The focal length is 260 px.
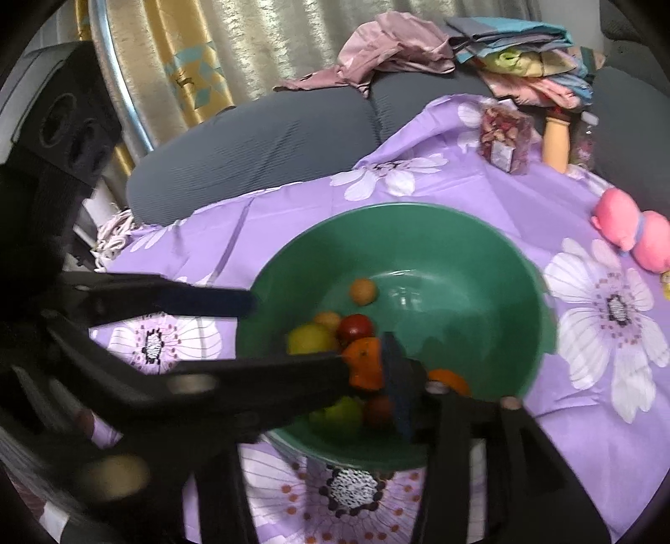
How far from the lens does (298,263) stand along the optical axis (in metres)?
0.226

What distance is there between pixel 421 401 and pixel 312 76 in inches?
27.37

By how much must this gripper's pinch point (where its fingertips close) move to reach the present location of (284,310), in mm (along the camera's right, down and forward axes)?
(-46, -5, 88)

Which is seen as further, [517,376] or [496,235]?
[496,235]

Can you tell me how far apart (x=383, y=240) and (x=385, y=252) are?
1.3 cm

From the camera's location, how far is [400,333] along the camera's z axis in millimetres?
215

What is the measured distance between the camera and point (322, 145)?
0.503 meters

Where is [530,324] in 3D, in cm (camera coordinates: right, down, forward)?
(11.9, 3.1, 12.2)

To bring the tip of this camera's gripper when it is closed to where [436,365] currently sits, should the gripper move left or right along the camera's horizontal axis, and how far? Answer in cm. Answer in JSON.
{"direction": "right", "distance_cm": 7.8}

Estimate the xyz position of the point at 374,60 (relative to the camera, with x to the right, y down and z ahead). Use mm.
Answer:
(77, -431, 383)

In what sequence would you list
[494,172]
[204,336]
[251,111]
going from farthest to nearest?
[251,111]
[494,172]
[204,336]

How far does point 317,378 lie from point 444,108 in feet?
1.727

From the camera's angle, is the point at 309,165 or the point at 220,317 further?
the point at 309,165

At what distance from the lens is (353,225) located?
23.3 cm

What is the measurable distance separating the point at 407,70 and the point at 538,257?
1.539 feet

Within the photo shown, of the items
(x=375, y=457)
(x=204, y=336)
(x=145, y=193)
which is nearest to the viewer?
(x=375, y=457)

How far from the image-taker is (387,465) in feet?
0.286

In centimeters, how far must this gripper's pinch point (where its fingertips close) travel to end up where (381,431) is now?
7.8

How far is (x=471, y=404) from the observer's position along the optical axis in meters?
0.068

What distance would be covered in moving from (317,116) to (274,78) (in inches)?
19.86

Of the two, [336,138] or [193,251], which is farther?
[336,138]

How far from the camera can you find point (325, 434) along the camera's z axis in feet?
0.438

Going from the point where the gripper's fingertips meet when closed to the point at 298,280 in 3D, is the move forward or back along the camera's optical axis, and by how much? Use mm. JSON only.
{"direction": "forward", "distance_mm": 101}

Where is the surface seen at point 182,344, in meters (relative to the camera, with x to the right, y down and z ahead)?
(-0.183, 0.084, 0.258)

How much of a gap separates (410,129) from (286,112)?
26.7cm

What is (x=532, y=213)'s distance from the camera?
28.9 centimetres

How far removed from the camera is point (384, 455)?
0.341ft
